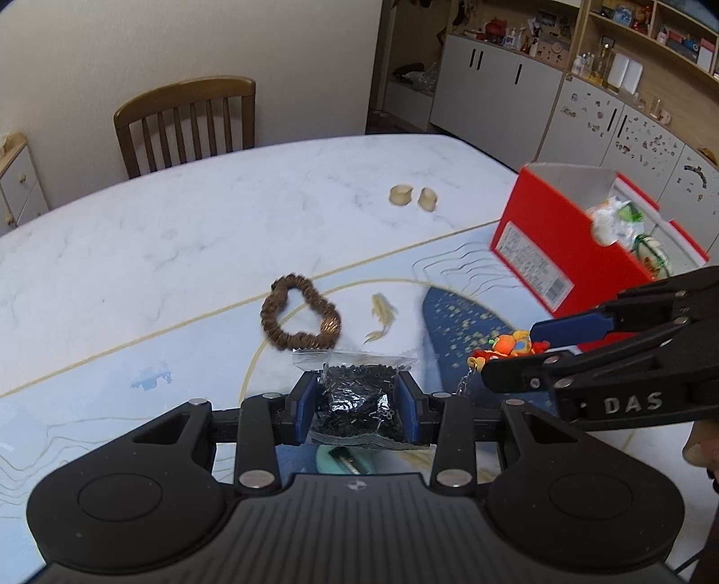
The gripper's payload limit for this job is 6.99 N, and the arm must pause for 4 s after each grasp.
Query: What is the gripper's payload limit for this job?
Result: 6.99 N
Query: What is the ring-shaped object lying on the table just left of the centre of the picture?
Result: It is a brown scrunchie.
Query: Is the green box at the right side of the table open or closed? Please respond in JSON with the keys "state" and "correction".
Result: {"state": "open", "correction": "The box is red and white, not green."}
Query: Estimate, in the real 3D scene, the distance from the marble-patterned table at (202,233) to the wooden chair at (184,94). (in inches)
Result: around 31.3 in
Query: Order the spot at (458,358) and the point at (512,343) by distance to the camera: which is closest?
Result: the point at (512,343)
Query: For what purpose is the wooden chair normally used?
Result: It is normally used for sitting.
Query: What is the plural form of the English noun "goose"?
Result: Geese
